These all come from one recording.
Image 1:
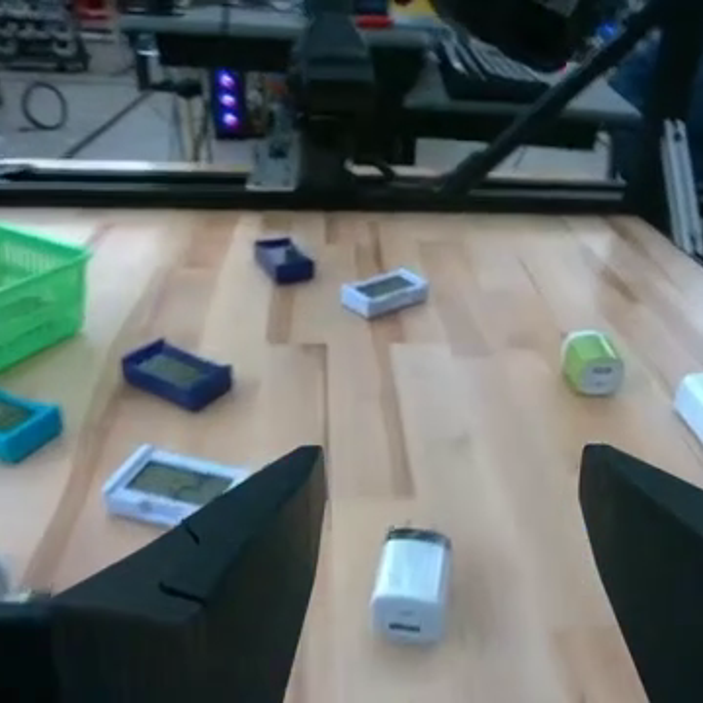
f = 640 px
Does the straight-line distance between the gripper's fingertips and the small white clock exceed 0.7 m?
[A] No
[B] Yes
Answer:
A
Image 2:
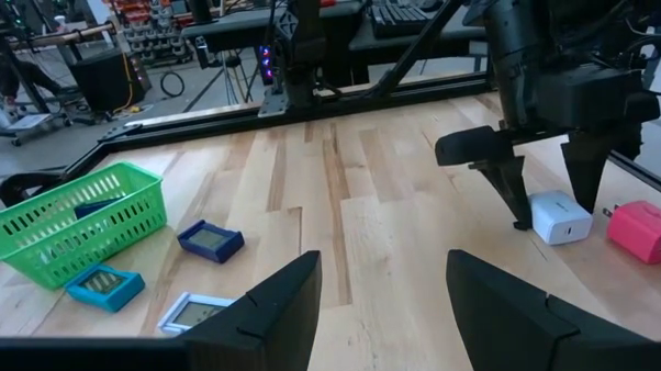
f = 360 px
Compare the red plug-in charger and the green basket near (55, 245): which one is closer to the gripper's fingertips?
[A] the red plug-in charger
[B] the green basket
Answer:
A
